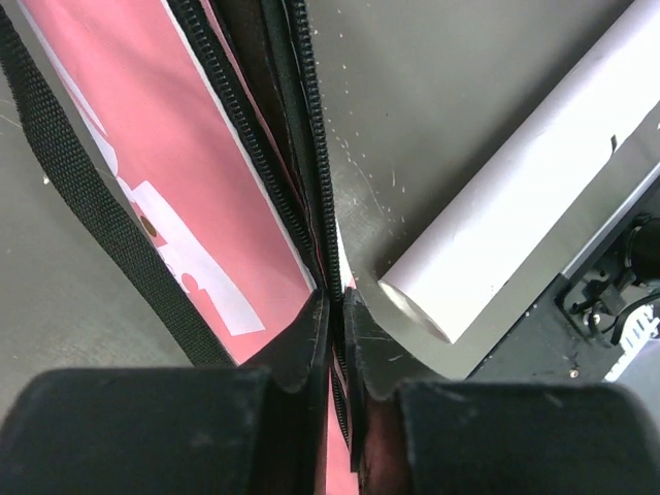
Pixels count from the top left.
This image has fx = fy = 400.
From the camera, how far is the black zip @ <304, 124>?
10.7 centimetres
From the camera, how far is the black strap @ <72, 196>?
22.9 centimetres
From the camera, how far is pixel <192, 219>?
22.3 centimetres
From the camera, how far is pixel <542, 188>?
27.1 centimetres
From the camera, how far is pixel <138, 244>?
22.9 centimetres
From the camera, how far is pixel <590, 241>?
36.6 centimetres
